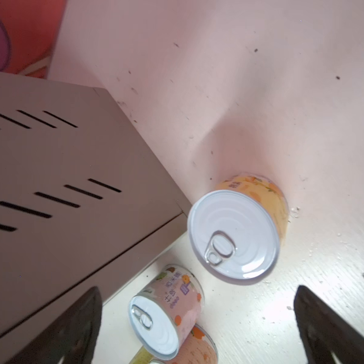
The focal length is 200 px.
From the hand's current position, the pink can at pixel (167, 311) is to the left.
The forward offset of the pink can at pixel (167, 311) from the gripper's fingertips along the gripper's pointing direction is 0.074 metres.
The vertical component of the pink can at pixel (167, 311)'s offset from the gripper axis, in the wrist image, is 0.126 metres down.
